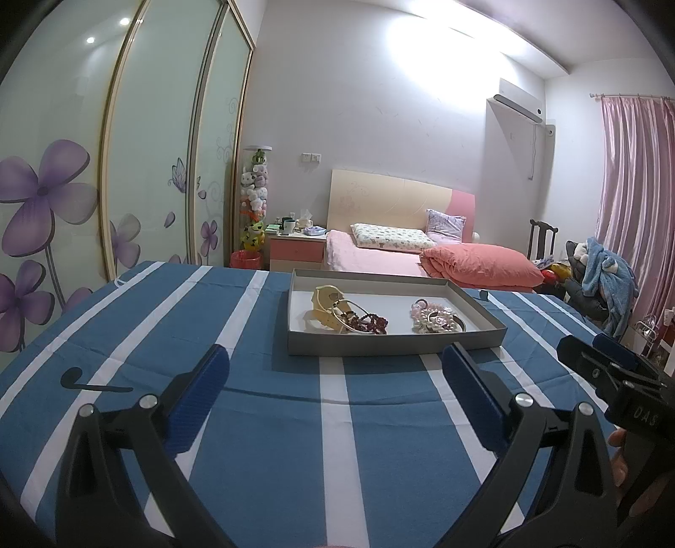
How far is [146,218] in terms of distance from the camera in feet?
3.106

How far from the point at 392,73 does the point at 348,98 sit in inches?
21.31

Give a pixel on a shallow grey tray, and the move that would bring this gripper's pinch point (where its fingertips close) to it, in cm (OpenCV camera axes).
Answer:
[392,348], offset (7.0, 5.6, 17.7)

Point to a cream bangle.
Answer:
[356,310]

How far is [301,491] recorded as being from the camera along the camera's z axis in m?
0.139

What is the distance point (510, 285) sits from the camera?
1.255 metres

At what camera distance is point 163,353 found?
25.0 centimetres

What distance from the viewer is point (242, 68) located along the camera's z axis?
162.1cm

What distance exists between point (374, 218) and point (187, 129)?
1705 mm

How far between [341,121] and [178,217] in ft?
5.308

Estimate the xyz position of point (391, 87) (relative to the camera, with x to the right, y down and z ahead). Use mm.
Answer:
(521, -1772, 1940)

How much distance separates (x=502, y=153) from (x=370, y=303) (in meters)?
2.867

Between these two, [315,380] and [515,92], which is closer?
[315,380]

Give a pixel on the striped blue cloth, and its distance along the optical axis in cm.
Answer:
(338, 443), 18.8 cm

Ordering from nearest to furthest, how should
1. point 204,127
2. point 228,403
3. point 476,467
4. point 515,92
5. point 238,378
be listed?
point 476,467
point 228,403
point 238,378
point 204,127
point 515,92

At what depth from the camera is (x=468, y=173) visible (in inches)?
89.46

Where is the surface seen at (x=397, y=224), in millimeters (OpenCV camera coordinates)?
(562, -472, 2330)

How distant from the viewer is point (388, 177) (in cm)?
220.5

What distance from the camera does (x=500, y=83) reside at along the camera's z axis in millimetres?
1785

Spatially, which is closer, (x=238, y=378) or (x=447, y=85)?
(x=238, y=378)
